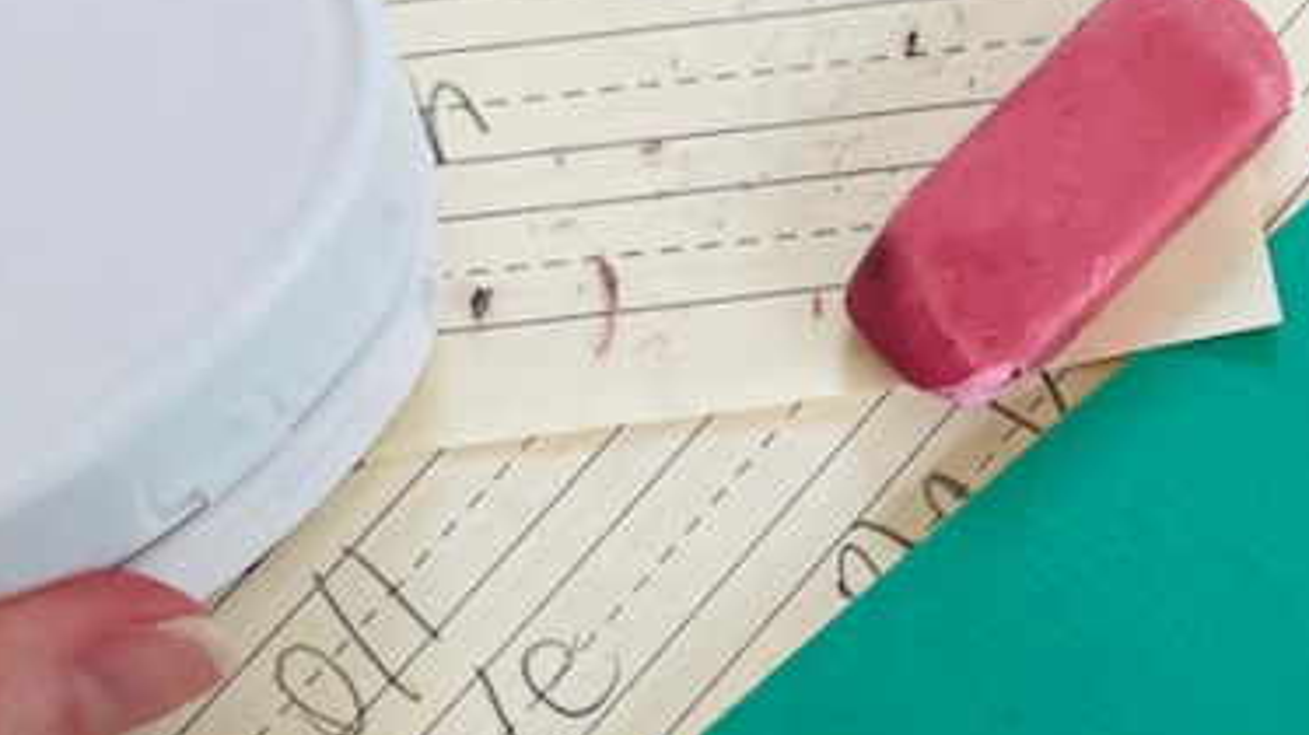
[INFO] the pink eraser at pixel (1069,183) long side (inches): 2.0
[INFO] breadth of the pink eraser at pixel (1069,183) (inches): 0.9
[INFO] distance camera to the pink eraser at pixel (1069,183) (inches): 13.5
